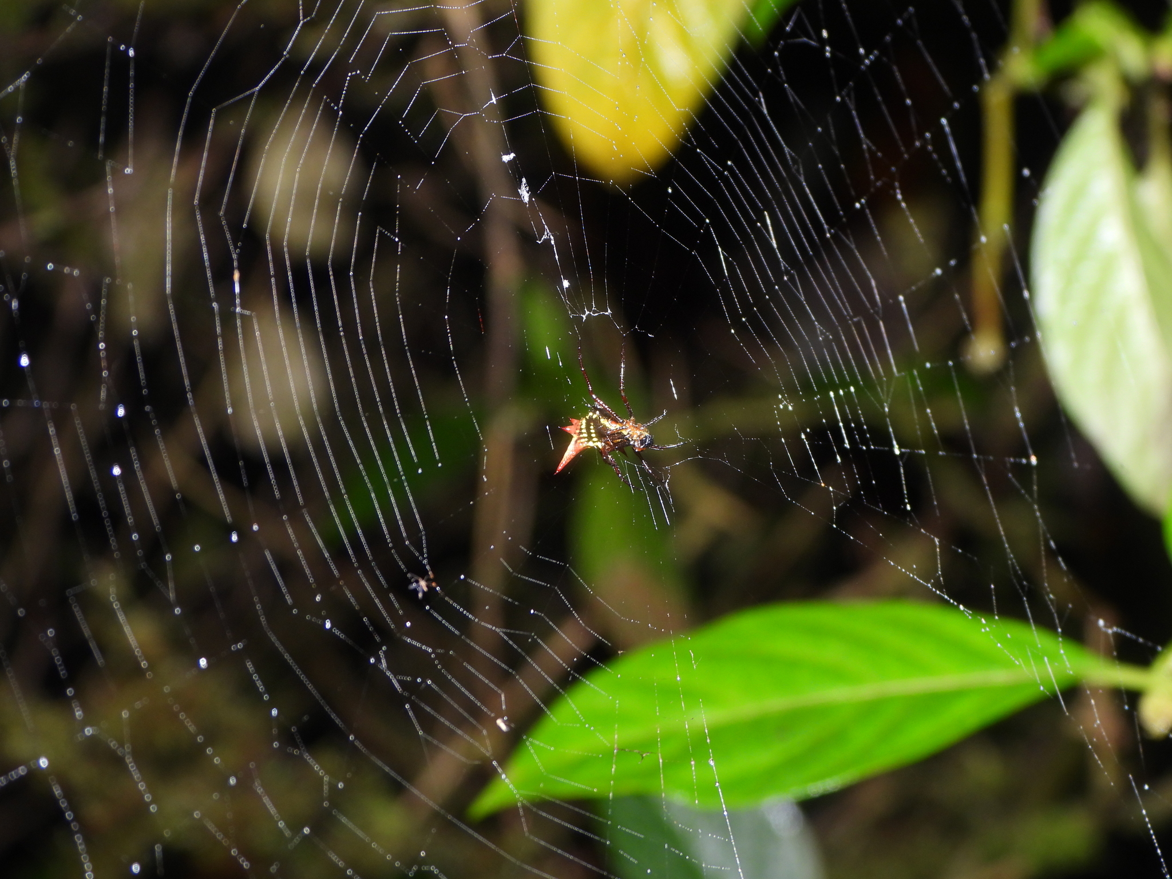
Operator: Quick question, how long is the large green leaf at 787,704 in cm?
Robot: 8.5 centimetres
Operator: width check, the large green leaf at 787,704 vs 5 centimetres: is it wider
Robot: no
